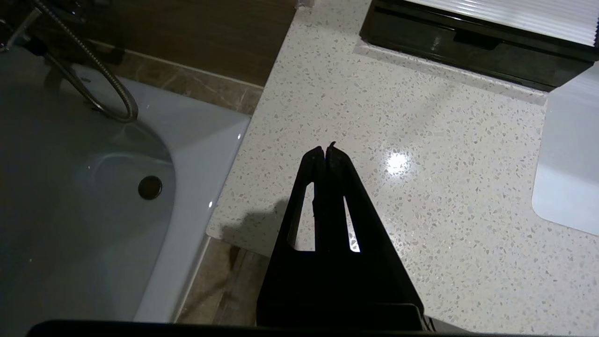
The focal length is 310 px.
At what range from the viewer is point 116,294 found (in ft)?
2.011

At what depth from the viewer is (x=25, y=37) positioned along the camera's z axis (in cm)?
51.3

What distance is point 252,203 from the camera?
1.099 ft

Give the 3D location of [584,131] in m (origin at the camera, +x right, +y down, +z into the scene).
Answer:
(0.314, -0.043, 0.334)

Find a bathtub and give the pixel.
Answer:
(117, 196)

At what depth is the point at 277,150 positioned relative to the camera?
1.142 feet

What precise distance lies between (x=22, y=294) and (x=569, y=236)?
93.1 centimetres

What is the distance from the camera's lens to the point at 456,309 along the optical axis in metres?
0.293

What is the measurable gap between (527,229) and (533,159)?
77 millimetres

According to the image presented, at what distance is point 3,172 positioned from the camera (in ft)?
2.267

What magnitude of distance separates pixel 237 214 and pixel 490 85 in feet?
1.068

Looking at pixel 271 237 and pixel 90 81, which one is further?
pixel 90 81

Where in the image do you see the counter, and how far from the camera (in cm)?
(375, 140), 34.3 cm

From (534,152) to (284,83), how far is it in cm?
29.1

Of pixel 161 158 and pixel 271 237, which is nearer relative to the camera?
pixel 271 237

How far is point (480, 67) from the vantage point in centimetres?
34.6

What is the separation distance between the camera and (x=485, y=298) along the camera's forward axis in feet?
0.964

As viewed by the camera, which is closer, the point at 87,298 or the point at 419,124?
the point at 419,124

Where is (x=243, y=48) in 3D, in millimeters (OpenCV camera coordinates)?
(-102, -216, 537)
